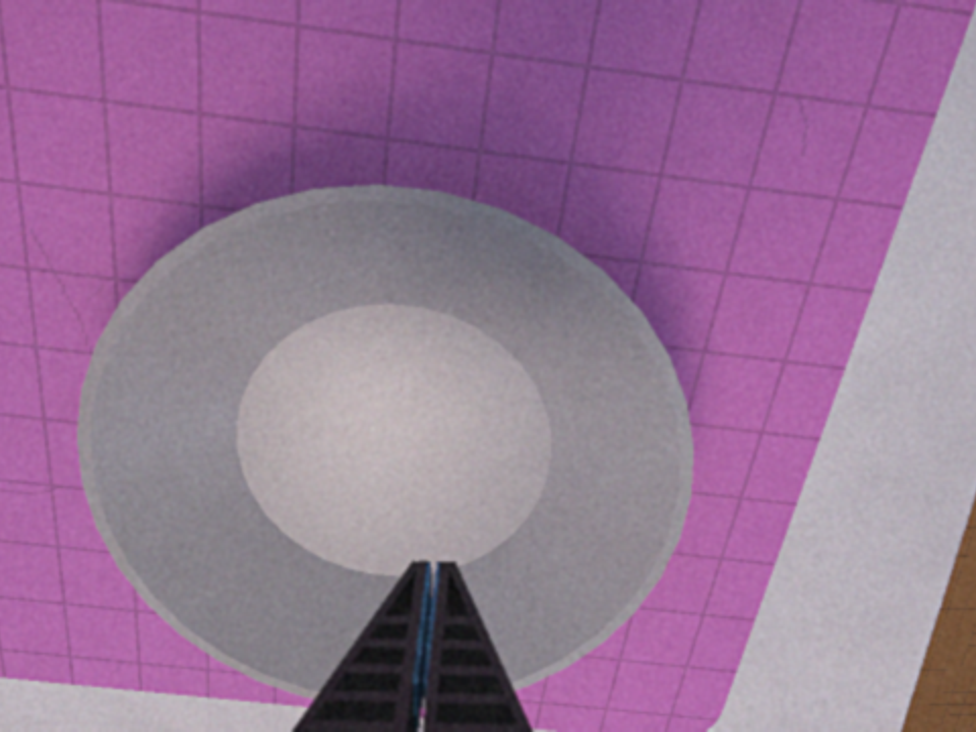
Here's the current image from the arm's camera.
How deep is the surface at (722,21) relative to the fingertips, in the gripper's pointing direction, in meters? roughly 0.066 m
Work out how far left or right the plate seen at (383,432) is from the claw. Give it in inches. 0.7 in left
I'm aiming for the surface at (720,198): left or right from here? right
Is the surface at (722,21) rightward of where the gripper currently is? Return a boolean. true
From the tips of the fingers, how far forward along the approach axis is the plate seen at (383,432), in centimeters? roughly 6.1 cm
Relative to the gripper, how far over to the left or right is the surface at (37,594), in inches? 4.7 in left
